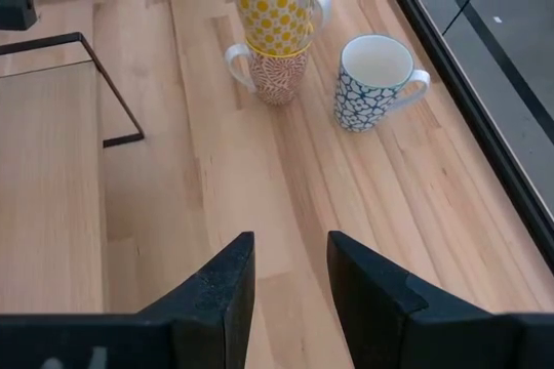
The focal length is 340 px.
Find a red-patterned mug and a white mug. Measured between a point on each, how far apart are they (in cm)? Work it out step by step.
Red-patterned mug: at (273, 80), depth ~ 43.8 cm
White mug: at (376, 68), depth ~ 41.1 cm
Gap in the image plane ~ 12.6 cm
Depth gap = 43.8 - 41.1 = 2.7 cm
Distance = sqrt(gap in the image plane**2 + depth gap**2) = sqrt(12.6**2 + 2.7**2) = 12.9 cm
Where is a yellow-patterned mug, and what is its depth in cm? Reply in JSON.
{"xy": [276, 19], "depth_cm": 35.4}
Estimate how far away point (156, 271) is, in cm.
39.9
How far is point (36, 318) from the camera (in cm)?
3.6
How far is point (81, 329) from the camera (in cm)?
3.5
